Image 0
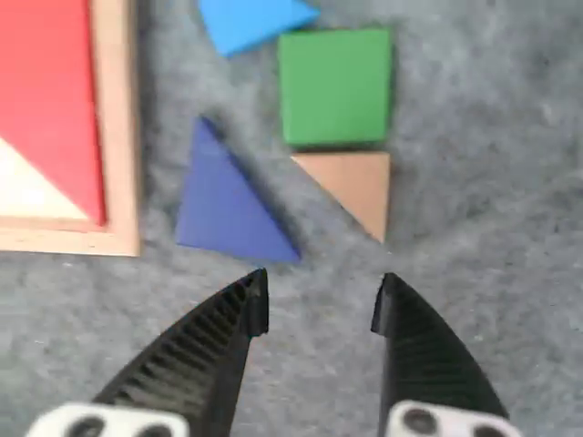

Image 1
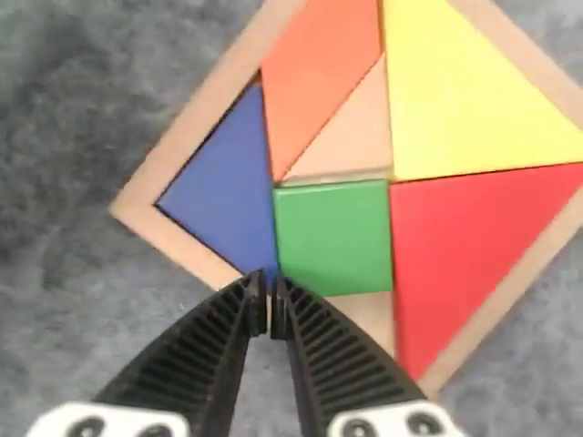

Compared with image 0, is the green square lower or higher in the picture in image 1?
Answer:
lower
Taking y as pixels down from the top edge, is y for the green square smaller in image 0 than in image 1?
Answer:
yes
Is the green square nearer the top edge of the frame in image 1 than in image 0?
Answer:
no
